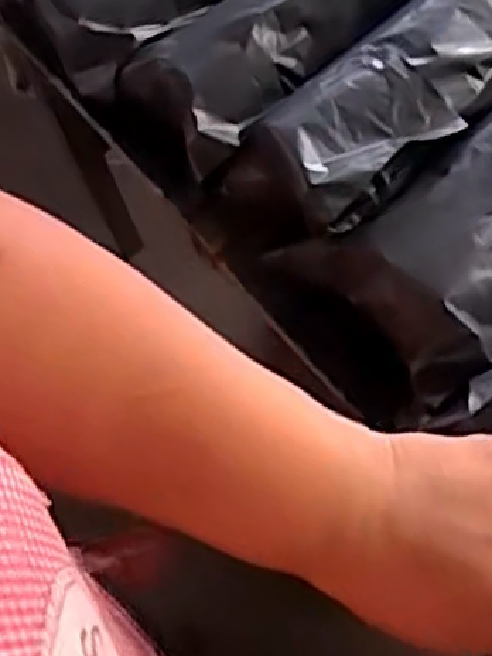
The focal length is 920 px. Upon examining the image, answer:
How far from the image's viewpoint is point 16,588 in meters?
0.27

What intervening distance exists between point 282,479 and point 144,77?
0.30 meters

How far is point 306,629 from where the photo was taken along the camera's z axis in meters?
1.22

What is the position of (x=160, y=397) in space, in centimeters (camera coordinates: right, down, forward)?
(-3.1, 2.5, 35.1)

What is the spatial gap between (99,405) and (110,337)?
0.092 ft

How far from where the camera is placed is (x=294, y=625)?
1.22 m

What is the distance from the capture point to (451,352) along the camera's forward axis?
0.47 meters

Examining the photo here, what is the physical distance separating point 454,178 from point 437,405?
0.398 feet

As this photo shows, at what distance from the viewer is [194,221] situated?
1.894ft

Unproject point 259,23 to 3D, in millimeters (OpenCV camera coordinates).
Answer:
(8, -184, 534)

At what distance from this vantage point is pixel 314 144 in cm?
49.2

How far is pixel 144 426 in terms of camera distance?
35.5 centimetres

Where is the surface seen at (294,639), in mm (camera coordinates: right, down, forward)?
(63, 382, 1217)

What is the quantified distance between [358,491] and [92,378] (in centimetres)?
10.9

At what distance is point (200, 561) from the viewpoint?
3.975 ft

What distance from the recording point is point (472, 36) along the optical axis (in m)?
0.52
